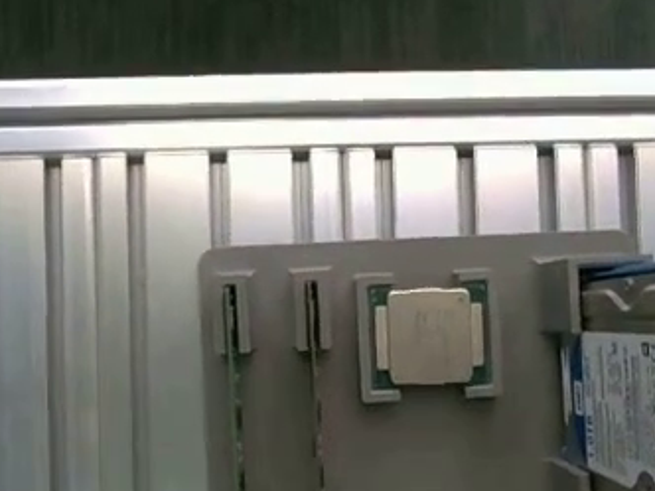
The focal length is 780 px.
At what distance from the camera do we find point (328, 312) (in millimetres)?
343

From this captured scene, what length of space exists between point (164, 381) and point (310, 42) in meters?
0.969

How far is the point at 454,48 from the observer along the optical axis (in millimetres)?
1270

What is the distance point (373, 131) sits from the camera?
0.383 m

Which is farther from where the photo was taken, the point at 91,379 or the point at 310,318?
the point at 91,379

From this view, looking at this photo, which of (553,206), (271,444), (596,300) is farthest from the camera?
(553,206)

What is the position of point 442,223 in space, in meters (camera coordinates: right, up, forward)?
(0.056, 0.010, 0.379)

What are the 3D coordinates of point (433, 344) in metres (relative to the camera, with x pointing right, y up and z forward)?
(0.048, -0.045, 0.353)

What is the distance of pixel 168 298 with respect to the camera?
36.9 centimetres

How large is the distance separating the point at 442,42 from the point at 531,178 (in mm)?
937

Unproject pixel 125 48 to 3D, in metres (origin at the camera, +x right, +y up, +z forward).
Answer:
(-0.316, 0.307, 1.227)

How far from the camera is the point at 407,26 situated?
1.269 metres

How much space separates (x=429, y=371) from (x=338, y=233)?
0.079 meters

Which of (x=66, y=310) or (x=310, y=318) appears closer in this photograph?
(x=310, y=318)

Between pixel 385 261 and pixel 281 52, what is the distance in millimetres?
936

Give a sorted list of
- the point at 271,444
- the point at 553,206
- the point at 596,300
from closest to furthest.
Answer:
the point at 596,300 → the point at 271,444 → the point at 553,206

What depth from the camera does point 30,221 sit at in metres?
0.371

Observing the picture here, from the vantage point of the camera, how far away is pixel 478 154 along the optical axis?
38.4 cm

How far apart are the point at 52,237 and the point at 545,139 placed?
24.5 cm

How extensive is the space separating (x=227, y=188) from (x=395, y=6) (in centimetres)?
97.4

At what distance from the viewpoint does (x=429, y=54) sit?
1.265m

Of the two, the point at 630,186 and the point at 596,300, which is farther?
the point at 630,186

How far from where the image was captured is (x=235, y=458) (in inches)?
13.92
